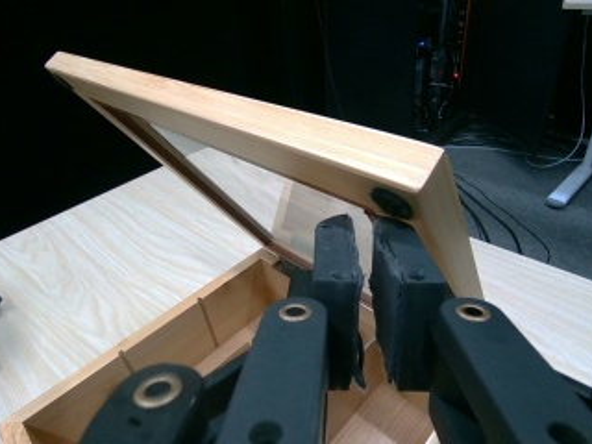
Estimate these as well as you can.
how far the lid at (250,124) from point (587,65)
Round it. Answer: 232 centimetres
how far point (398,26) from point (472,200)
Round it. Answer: 78 centimetres
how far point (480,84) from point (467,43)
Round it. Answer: 22 centimetres
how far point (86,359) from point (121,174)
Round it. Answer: 94 centimetres
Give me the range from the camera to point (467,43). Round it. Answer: 204 centimetres
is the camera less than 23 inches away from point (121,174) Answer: nope
